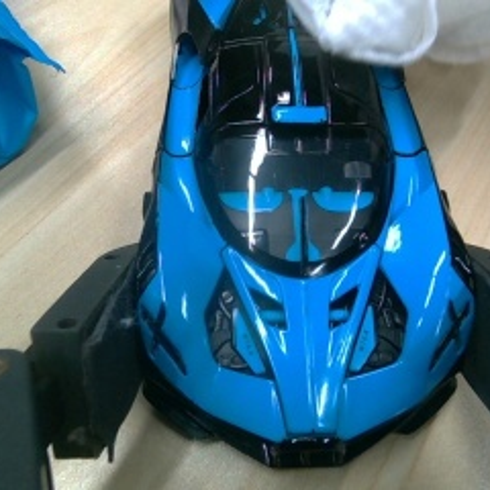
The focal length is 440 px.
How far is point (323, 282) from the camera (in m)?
0.08
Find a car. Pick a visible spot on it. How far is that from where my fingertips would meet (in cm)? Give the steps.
Where the fingertips would meet: pixel (293, 275), depth ~ 11.4 cm
Car: pixel (305, 284), depth ~ 7.9 cm
Forward = object depth - fingertip depth = 7.9 - 11.4 = -3.5 cm
Right of the fingertips ~ -0.1 cm
Down from the fingertips ~ -0.1 cm
Distance = sqrt(forward**2 + right**2 + down**2) = sqrt((-3.5)**2 + (-0.1)**2 + (-0.1)**2) = 3.5 cm
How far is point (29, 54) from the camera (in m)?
0.11
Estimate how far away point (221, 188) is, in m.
0.09
